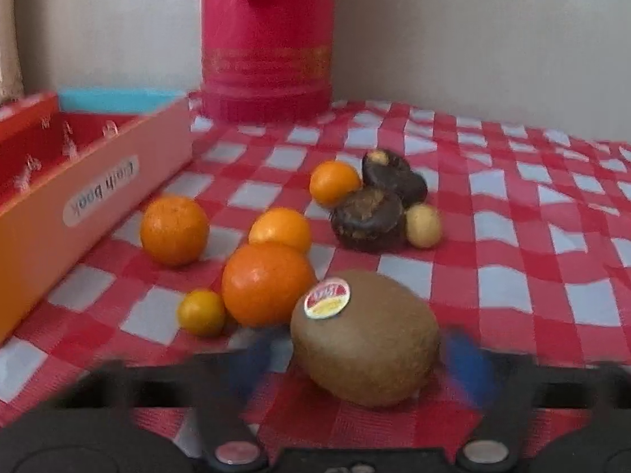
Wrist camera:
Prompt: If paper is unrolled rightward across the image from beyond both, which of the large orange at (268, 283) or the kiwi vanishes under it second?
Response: The kiwi.

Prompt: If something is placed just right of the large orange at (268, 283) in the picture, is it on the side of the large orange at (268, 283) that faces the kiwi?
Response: Yes.

